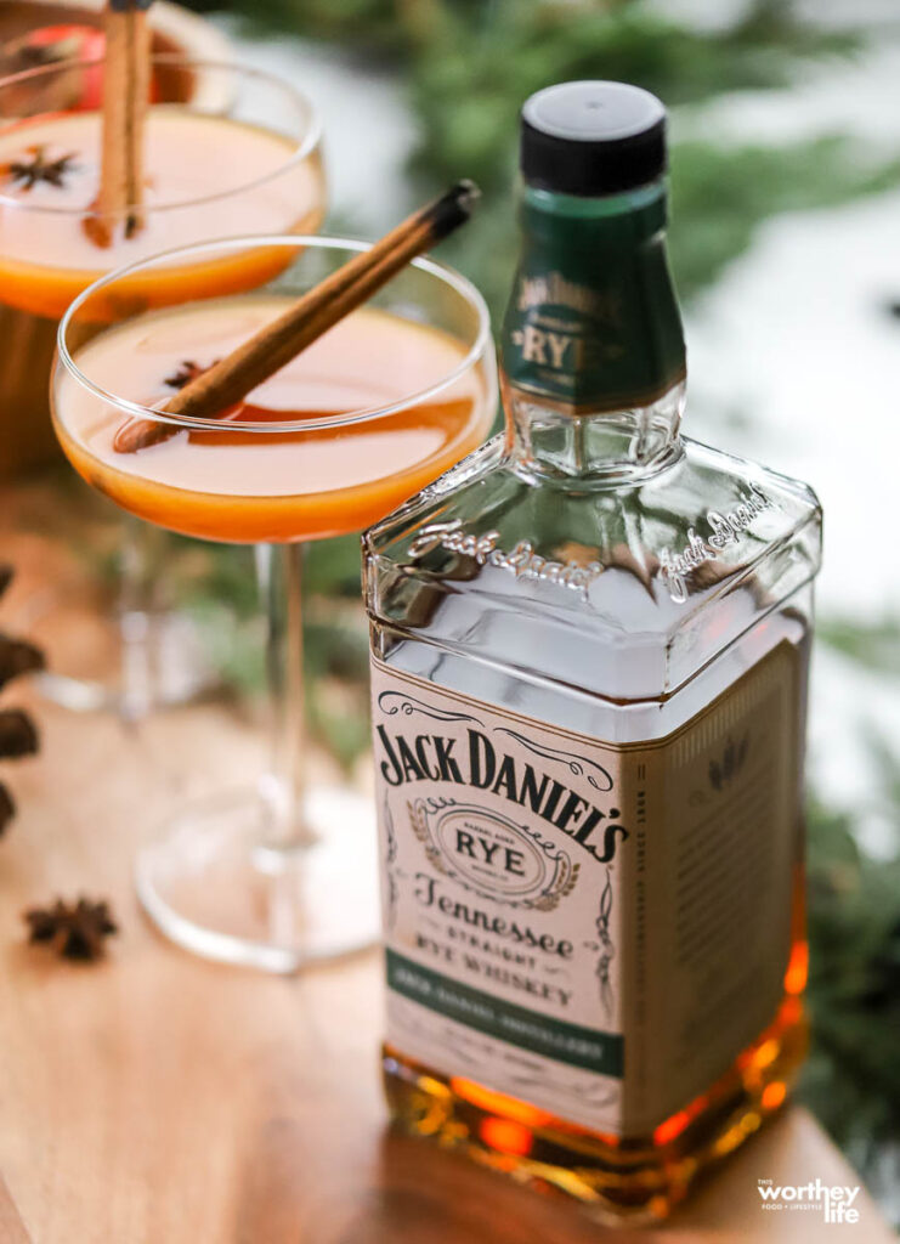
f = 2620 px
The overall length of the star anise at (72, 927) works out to 2.4 centimetres.
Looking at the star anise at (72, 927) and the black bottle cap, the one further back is the star anise.
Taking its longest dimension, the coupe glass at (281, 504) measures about 18.0 centimetres.
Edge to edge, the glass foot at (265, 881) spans 6.6 centimetres.
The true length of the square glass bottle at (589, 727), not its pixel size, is 24.3 centimetres.
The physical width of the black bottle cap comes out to 2.7 centimetres.
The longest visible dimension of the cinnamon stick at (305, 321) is 9.9 centimetres.
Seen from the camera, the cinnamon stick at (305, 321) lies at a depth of 58.9 centimetres.
